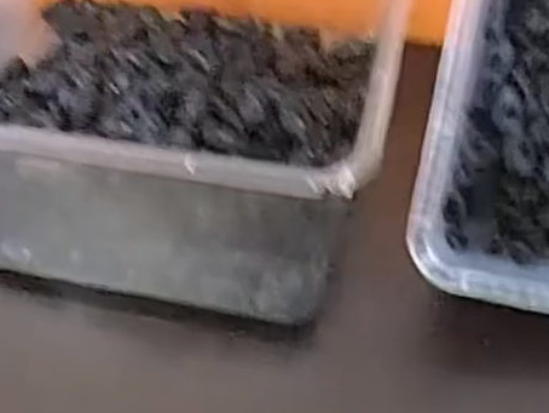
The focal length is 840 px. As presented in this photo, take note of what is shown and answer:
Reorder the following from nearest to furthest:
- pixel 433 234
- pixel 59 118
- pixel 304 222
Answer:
pixel 433 234
pixel 304 222
pixel 59 118

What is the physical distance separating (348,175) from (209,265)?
0.422 feet

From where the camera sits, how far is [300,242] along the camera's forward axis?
459 millimetres

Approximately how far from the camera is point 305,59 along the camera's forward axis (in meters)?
0.590

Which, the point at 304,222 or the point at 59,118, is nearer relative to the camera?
the point at 304,222

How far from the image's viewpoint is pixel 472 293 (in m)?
0.413

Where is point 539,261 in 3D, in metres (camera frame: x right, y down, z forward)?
(0.130, 0.027, 0.432)

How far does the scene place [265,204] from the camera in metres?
0.454

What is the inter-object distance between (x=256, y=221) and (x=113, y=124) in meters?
0.104

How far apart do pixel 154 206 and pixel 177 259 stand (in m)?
0.031

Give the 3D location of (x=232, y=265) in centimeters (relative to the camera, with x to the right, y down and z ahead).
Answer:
(-2.3, 3.2, 45.3)

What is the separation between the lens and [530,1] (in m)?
0.449

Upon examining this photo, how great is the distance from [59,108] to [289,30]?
0.633 ft

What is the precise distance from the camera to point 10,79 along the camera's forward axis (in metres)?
0.577

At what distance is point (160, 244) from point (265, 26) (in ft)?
0.786

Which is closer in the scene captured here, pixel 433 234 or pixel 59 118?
pixel 433 234

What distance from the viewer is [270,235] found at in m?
0.456

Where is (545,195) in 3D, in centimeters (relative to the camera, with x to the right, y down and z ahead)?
(13.4, -0.5, 43.7)

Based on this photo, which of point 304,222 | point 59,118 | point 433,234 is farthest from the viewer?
point 59,118

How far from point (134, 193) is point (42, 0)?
284 millimetres

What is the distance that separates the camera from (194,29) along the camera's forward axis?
609mm

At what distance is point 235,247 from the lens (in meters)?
0.453
